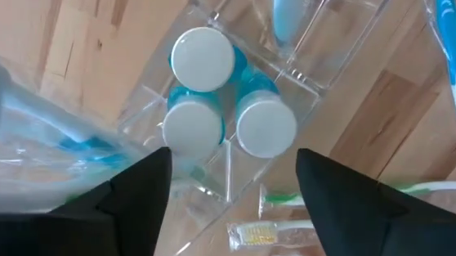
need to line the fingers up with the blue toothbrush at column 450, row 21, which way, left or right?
Right.
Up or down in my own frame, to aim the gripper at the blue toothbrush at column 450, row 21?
Up.
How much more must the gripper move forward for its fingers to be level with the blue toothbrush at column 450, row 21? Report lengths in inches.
Approx. 3.0in.
